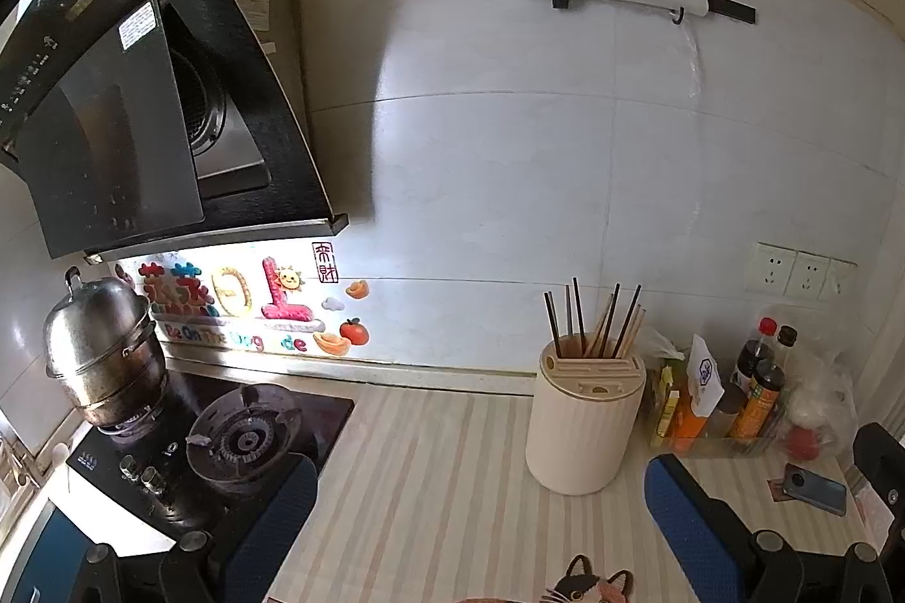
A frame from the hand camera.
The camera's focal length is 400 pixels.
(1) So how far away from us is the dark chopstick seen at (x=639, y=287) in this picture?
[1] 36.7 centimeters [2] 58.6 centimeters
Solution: 2
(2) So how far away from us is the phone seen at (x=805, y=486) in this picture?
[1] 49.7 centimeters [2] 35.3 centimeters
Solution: 1
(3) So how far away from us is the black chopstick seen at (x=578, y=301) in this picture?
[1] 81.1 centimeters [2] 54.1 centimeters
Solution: 2
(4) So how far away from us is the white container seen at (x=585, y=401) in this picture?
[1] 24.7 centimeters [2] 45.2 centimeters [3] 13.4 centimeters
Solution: 2
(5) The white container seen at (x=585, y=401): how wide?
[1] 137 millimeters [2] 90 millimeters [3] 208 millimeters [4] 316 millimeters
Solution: 1
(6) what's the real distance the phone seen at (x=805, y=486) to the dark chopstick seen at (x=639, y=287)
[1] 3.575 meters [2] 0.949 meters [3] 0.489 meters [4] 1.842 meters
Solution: 3
